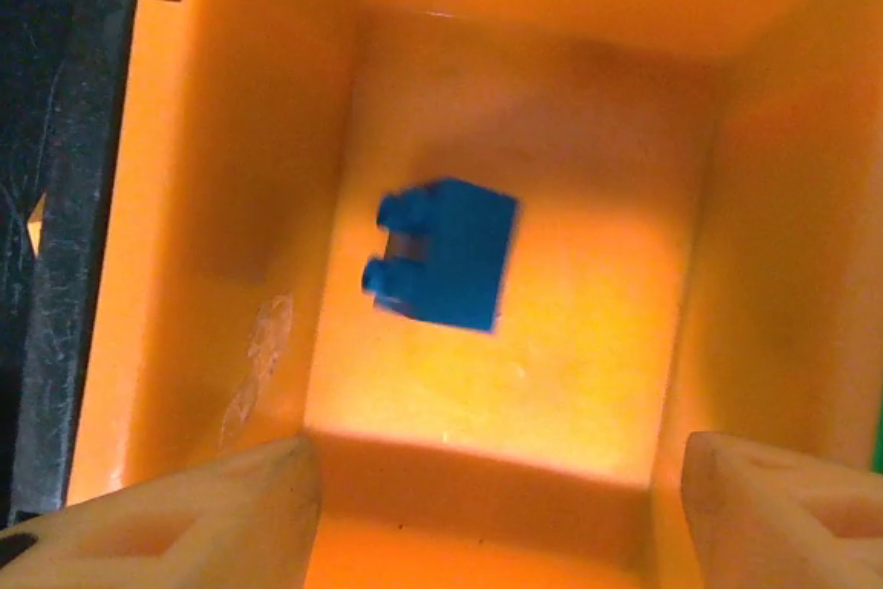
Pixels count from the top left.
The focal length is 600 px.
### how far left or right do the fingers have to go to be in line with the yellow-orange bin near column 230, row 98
4.5cm left.

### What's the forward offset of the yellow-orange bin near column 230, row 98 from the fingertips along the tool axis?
Estimated 3.1cm.

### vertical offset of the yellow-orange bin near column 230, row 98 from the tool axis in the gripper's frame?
It's 5.0cm up.

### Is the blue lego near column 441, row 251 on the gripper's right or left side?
Left, no doubt.

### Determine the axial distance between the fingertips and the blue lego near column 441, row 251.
Close to 4.9cm.

